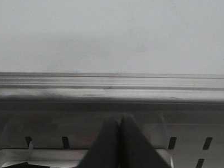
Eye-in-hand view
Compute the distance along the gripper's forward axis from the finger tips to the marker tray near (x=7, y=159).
About 6.5 inches.
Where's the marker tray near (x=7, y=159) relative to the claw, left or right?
Looks like left.
